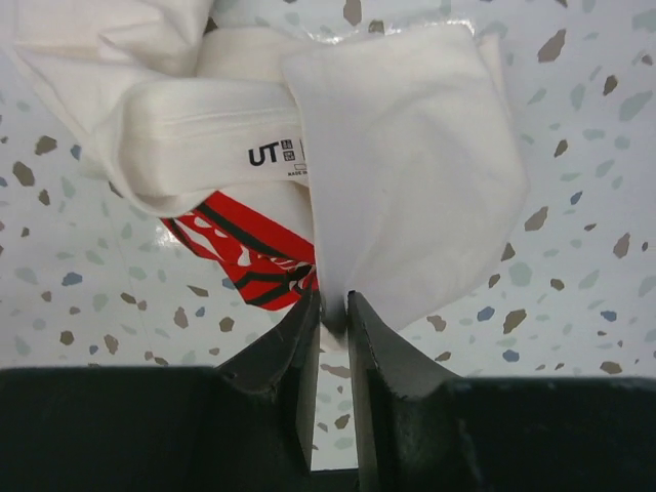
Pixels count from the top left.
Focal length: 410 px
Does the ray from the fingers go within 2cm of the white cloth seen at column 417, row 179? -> No.
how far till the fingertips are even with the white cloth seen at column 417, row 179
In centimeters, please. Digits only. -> 8.8
